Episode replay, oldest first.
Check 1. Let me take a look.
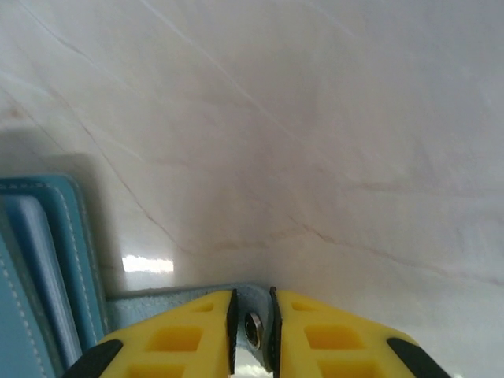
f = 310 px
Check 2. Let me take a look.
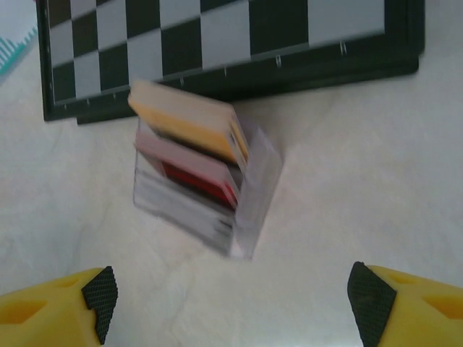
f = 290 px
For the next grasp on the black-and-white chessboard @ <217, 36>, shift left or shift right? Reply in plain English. In the photo, the black-and-white chessboard @ <217, 36> is found to the left of the gripper.
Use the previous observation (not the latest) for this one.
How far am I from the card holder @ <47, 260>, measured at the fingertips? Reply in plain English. Distance from the fingertips to the card holder @ <47, 260>: 2.2 inches.
